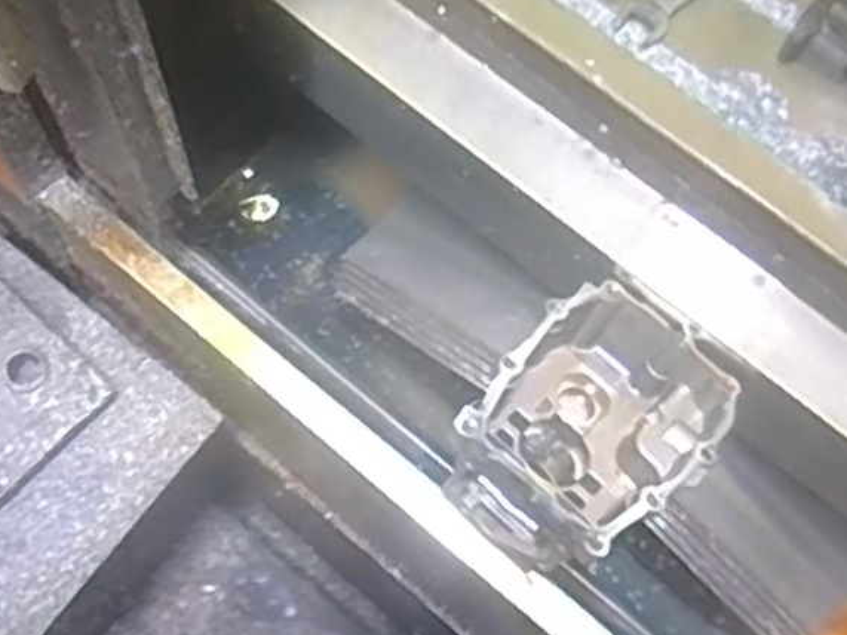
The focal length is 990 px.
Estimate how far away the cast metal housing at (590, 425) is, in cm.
91.9
